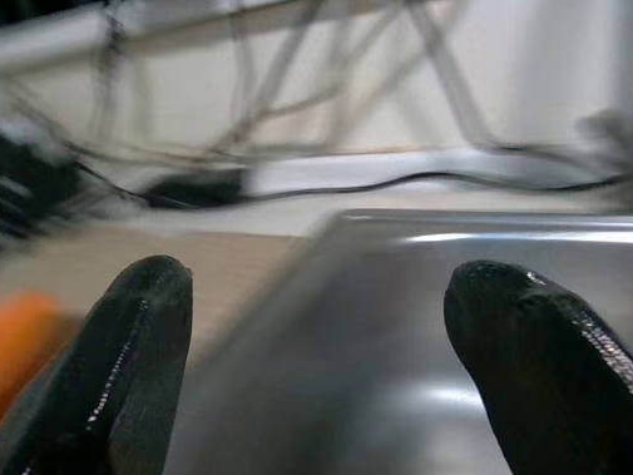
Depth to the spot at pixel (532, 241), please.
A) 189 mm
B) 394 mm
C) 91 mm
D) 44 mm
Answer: B) 394 mm
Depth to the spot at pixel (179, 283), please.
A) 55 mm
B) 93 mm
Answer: B) 93 mm
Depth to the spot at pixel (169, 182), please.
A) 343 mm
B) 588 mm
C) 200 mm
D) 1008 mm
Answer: B) 588 mm
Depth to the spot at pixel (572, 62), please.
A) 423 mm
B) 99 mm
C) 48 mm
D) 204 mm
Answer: A) 423 mm
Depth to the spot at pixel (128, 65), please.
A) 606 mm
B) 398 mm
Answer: A) 606 mm
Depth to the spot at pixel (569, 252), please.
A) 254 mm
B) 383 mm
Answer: B) 383 mm
